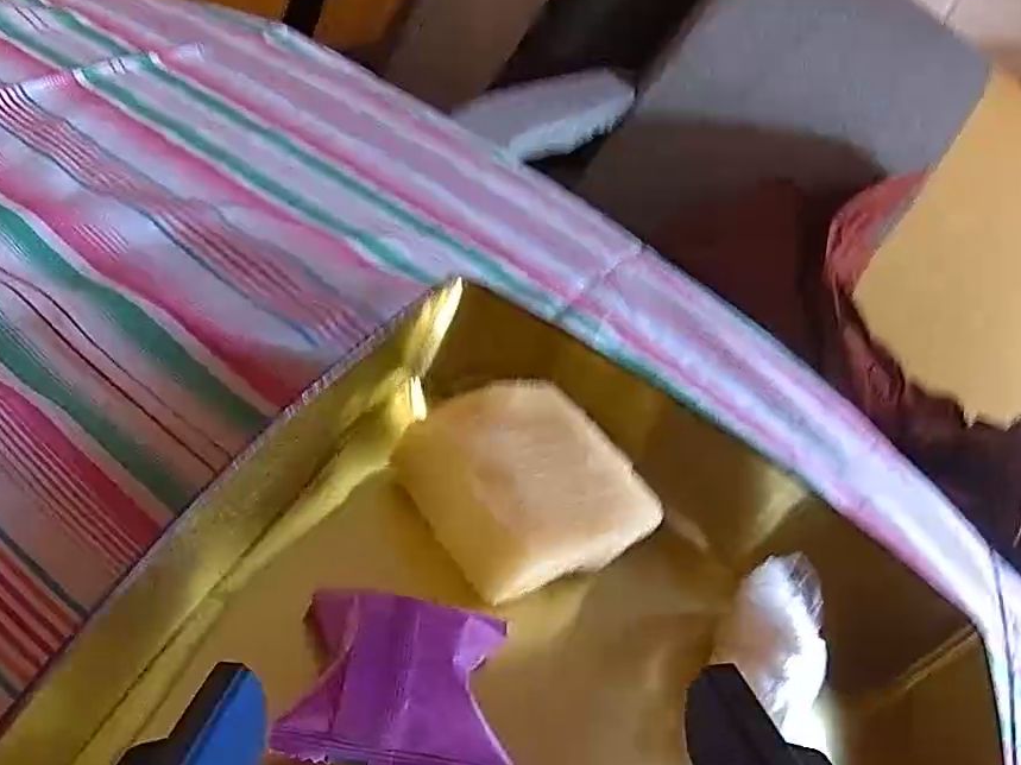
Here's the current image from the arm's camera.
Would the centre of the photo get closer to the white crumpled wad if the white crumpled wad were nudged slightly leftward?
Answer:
yes
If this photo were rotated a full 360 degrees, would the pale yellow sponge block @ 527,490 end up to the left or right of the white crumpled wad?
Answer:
left
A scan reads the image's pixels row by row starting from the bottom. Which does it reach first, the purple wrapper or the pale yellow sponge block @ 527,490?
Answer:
the purple wrapper
